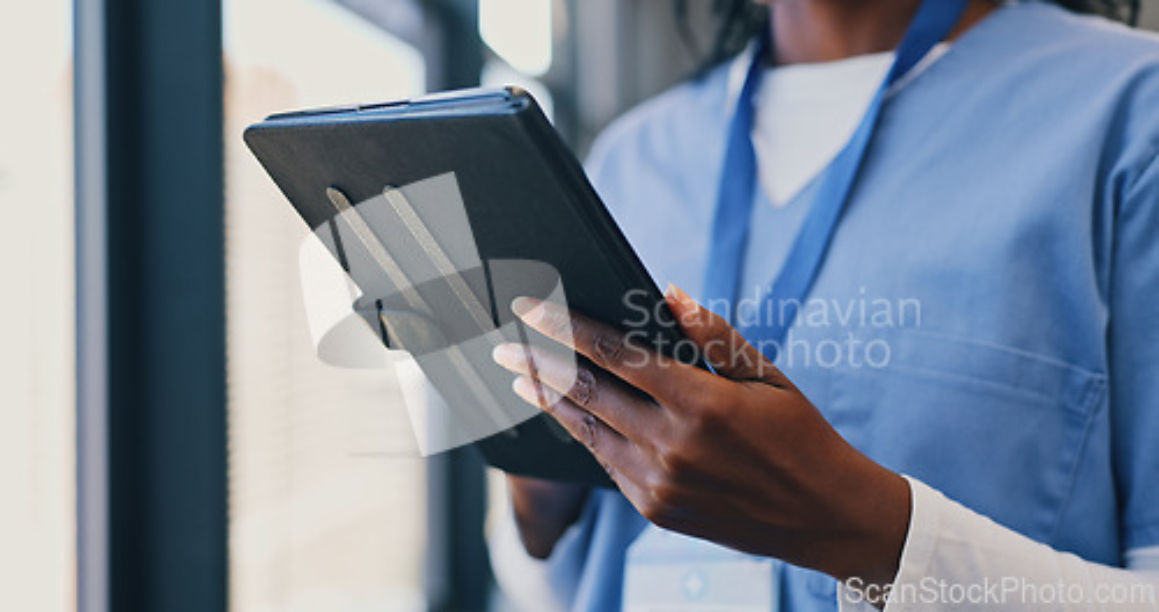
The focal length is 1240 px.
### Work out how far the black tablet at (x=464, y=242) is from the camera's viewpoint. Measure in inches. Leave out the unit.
23.7

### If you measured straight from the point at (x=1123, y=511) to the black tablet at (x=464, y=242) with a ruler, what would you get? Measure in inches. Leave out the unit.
17.4

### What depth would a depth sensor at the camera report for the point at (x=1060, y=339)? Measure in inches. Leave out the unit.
29.2

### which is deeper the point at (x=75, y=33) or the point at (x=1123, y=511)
point at (x=75, y=33)

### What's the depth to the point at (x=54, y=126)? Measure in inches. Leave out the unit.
35.2

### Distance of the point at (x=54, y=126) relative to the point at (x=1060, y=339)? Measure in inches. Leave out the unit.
27.6

